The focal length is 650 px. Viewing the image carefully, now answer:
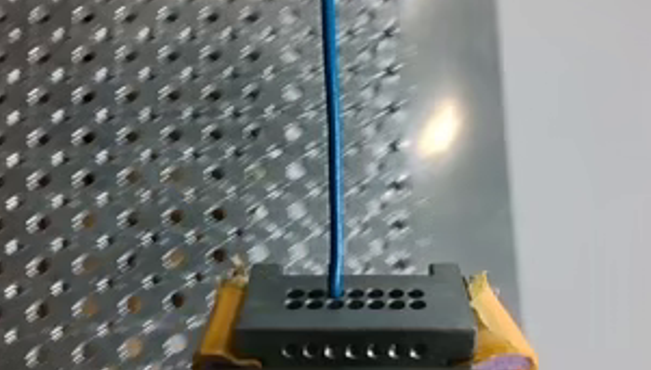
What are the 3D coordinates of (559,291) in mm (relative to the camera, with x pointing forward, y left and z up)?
(346, -126, -57)

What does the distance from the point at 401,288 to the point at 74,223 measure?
23.0 centimetres

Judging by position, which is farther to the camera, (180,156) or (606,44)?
(606,44)

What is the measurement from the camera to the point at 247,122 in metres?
0.33

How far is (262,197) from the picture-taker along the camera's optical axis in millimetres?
320

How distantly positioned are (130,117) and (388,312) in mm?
240

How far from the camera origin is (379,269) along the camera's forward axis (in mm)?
320

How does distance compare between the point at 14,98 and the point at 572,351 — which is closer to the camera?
the point at 14,98

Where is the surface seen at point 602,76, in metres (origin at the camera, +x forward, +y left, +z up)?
(0.367, -0.156, 0.061)

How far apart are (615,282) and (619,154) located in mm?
71

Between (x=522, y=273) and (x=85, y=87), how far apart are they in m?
0.24

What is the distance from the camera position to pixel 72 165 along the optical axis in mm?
312

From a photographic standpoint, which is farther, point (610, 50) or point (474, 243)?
point (610, 50)

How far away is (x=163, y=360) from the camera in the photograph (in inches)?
11.89

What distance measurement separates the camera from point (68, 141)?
314 millimetres

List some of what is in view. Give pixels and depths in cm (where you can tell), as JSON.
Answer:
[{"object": "blue cable", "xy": [331, 96]}, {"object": "connector", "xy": [353, 312], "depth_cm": 11.0}]

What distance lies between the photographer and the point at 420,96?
13.34 inches

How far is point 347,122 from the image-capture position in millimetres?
332
